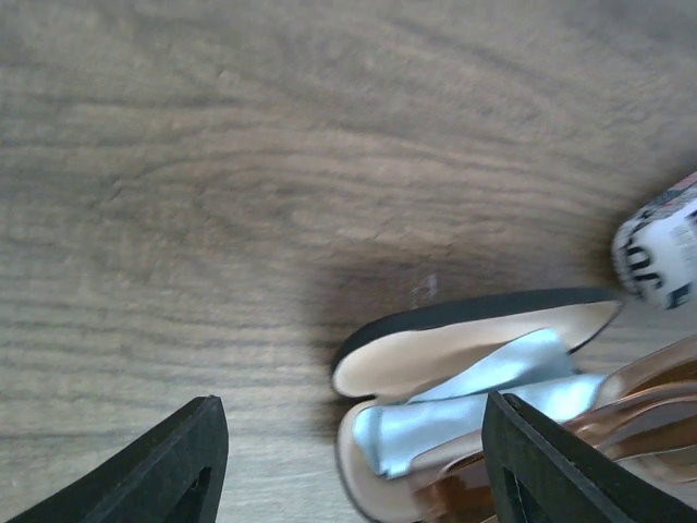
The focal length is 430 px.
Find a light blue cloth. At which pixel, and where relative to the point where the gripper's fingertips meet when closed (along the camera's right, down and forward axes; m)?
[441, 421], offset (0.042, 0.041, 0.110)

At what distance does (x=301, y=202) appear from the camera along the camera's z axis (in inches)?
8.45

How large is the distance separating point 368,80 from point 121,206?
0.140 m

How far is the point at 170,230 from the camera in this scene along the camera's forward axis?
0.636ft

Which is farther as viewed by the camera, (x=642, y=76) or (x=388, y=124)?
(x=642, y=76)

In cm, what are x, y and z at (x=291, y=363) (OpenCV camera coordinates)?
(-3.0, 4.8, 21.0)

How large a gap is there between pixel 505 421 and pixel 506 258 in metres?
0.188

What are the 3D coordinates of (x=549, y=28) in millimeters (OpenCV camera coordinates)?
(127, -153, 273)

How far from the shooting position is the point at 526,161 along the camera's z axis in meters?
0.263

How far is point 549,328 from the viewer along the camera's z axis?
209 millimetres

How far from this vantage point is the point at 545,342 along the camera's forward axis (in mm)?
213

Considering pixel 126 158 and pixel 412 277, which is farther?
pixel 412 277

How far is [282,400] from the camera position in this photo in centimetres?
20.8

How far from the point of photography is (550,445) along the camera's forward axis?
6.7 cm

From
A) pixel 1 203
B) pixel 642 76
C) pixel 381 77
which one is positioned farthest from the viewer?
pixel 642 76

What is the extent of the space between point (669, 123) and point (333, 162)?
10.28 inches

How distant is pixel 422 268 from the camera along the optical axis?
0.236m

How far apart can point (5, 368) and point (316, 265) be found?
0.449 ft
